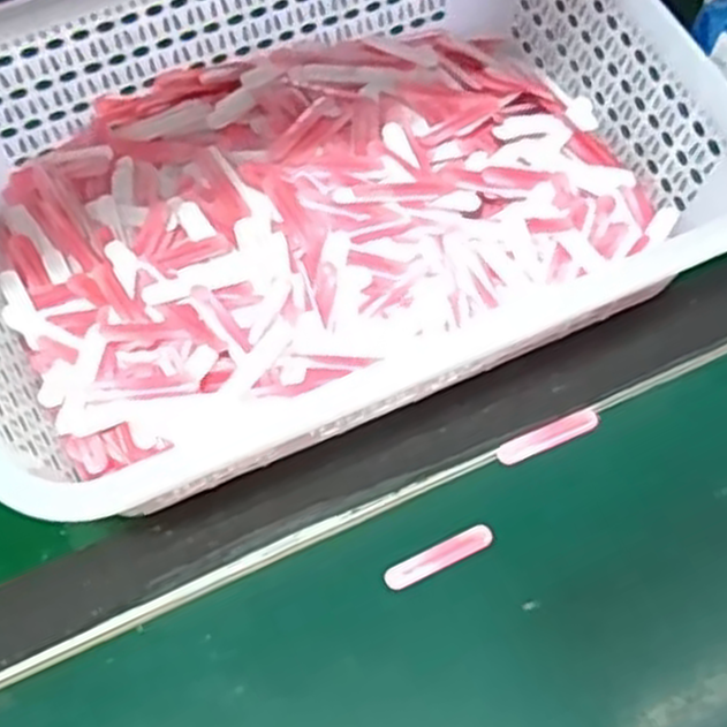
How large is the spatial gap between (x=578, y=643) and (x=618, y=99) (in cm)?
27.5

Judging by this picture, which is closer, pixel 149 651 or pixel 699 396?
pixel 149 651

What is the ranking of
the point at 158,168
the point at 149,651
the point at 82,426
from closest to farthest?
the point at 149,651 → the point at 82,426 → the point at 158,168

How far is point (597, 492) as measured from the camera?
0.413m

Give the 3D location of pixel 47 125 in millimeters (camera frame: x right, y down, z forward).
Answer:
(-161, -119, 507)

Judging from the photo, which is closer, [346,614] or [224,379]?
[346,614]

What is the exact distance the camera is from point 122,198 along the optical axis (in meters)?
0.489

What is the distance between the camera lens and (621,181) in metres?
0.479

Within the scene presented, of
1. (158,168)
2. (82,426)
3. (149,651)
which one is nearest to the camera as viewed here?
(149,651)

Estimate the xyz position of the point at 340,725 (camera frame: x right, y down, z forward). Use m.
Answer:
(-0.010, 0.148, 0.362)

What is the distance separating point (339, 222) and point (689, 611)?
0.245 meters

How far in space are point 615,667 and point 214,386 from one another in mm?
222

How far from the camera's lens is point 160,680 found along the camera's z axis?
1.221 ft

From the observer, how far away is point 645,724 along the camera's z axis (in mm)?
363

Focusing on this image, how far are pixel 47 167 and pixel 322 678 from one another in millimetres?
297

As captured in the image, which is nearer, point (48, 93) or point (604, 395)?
point (604, 395)

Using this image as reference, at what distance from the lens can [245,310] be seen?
456mm

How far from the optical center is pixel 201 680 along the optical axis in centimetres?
37.2

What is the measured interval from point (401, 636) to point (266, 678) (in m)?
0.059

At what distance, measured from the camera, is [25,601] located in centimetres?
39.6

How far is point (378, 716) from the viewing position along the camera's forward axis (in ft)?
1.198

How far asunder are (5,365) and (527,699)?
10.43 inches

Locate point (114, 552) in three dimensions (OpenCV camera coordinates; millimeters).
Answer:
(-110, 84, 405)
